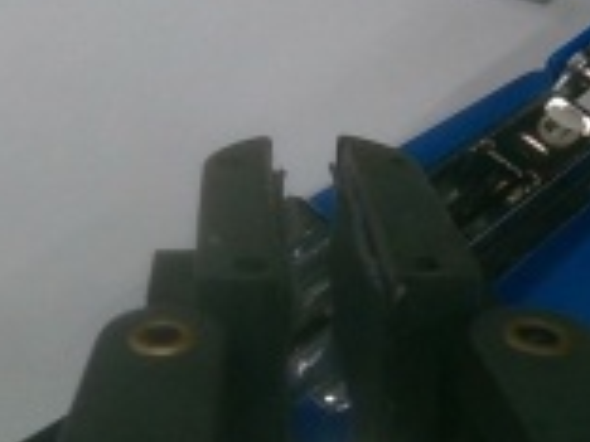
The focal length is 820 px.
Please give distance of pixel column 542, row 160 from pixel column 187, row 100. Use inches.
3.3 inches.
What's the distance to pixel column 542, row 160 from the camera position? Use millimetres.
150 millimetres.
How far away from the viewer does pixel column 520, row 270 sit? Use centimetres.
15.2 centimetres.
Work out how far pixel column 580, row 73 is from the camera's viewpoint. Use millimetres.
167 millimetres.
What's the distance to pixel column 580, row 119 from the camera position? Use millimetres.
158 millimetres.
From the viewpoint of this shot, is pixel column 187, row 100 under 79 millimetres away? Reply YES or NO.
NO.
